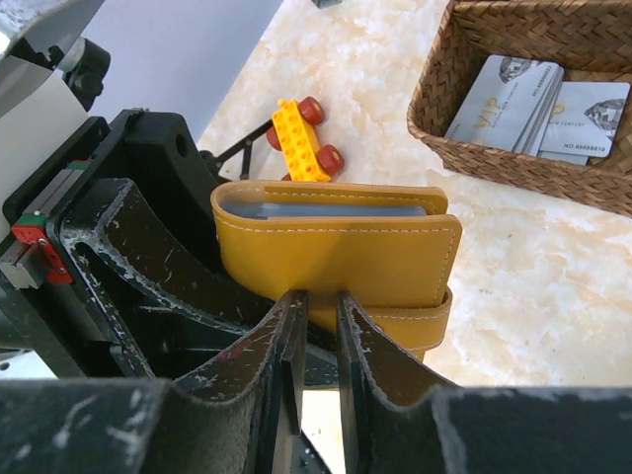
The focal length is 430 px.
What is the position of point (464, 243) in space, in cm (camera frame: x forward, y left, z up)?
(32.9, -11.6, -0.5)

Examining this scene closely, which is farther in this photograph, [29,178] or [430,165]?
[430,165]

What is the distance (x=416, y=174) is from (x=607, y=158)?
0.460 ft

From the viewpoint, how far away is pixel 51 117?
0.397 feet

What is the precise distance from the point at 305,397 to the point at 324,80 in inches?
12.58

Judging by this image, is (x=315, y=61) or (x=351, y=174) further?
(x=315, y=61)

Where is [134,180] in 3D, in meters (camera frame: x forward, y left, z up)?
(0.138, 0.058, 0.018)

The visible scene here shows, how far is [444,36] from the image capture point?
293 mm

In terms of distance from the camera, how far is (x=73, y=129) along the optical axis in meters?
0.130

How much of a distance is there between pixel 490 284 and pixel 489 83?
154 mm

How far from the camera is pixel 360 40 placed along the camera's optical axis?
1.420 ft

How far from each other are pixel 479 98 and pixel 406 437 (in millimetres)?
329

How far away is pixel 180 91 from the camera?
0.580 metres

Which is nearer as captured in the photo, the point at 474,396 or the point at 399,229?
the point at 474,396

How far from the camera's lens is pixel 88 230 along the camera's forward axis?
101mm

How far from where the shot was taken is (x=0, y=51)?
7.9cm

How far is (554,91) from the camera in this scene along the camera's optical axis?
0.983 ft
